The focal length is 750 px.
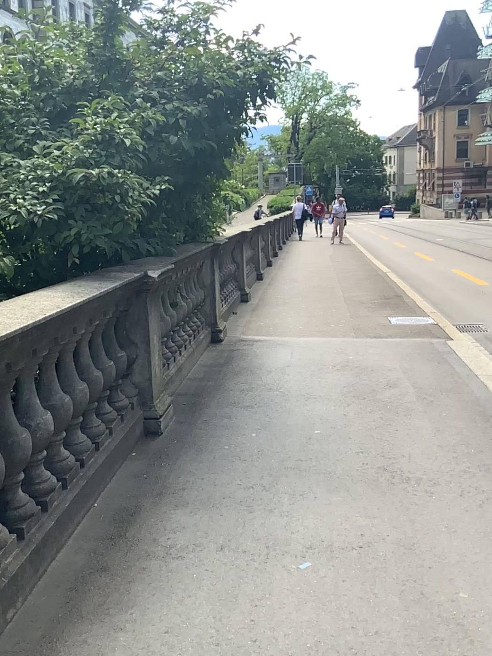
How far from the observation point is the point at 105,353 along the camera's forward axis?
4052 mm

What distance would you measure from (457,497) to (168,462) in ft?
5.00

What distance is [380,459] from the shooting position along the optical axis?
4.11 meters

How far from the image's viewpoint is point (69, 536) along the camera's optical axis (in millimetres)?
3192

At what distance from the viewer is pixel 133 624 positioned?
2.57 meters

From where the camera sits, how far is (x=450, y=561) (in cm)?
304

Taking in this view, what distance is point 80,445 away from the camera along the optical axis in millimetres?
3675

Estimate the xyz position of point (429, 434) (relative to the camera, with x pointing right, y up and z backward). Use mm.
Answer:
(1075, -626, -4465)

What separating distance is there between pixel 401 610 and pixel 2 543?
144 centimetres

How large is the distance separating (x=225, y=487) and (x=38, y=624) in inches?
54.0

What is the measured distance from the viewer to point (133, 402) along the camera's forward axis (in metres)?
4.56

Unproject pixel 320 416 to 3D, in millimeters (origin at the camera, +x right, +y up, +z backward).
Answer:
(475, -571, -4844)

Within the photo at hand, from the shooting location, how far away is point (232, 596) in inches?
109

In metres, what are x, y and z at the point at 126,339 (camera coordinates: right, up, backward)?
(-0.71, -0.07, -4.44)

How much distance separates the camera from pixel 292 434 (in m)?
4.57
